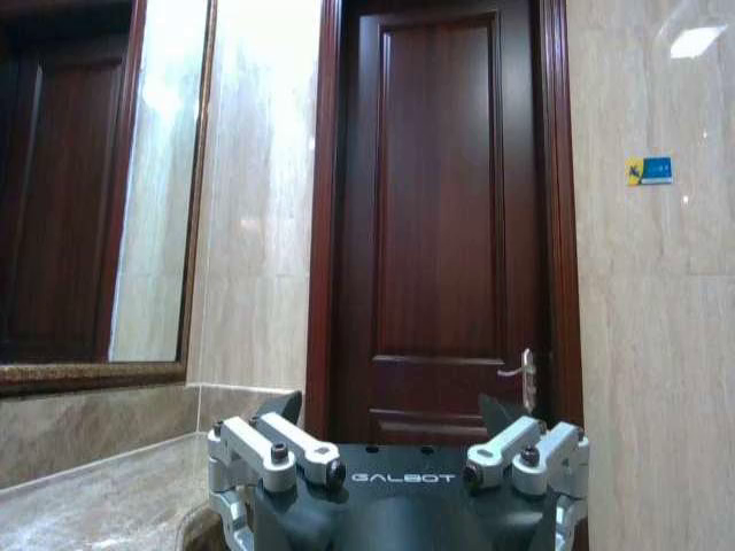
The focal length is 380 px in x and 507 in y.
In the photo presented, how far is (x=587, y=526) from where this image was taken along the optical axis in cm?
99.1

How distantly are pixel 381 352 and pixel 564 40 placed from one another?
958 millimetres

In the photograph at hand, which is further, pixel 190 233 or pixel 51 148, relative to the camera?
pixel 51 148

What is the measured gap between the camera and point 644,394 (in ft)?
3.368

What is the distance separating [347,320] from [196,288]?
509 millimetres

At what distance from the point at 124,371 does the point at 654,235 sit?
1383 mm

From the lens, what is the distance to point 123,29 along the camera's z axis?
157.1 centimetres

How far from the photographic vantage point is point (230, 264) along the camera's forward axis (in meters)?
1.286

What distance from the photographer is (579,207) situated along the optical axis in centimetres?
111.6

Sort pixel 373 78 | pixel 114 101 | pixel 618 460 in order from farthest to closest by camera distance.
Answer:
1. pixel 114 101
2. pixel 373 78
3. pixel 618 460

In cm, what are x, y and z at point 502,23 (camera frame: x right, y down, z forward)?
(46.2, -68.9, 132.6)

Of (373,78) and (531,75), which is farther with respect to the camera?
(373,78)

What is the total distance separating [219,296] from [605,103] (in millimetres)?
1317

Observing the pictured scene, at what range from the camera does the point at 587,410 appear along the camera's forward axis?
105.1 centimetres

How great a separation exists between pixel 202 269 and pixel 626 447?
4.443 ft

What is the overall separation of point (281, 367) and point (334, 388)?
0.585 ft

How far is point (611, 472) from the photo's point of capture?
1023 mm

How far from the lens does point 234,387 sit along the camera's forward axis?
4.013 feet

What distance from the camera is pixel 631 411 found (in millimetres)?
1029

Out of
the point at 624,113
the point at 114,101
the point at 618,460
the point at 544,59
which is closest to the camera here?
the point at 618,460

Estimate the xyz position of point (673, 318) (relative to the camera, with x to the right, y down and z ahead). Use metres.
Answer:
(0.834, 0.077, 1.032)

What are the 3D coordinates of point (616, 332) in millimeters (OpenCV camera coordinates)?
(691, 108, 1058)

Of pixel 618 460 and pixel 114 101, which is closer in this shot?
pixel 618 460
